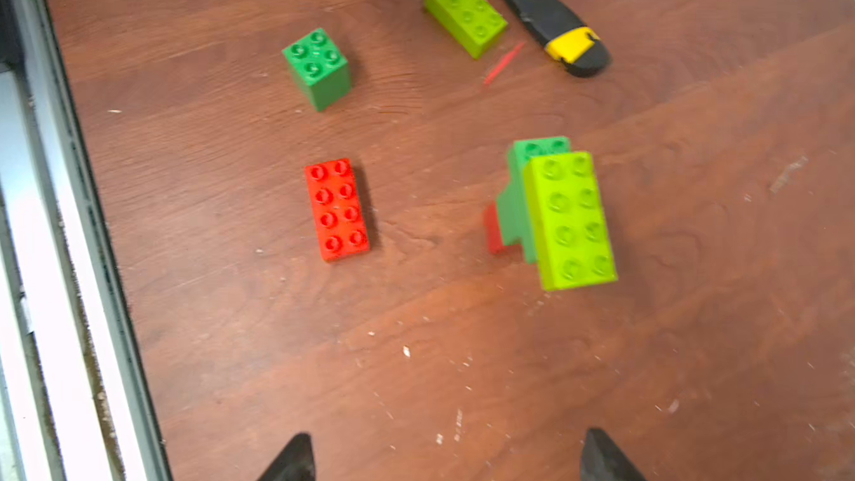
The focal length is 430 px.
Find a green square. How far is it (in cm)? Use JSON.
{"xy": [317, 65], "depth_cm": 29.0}
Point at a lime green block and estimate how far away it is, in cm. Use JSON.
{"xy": [565, 215], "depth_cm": 21.3}
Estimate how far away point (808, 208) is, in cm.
37.2
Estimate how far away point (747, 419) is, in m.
0.323
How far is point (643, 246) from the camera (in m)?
0.340
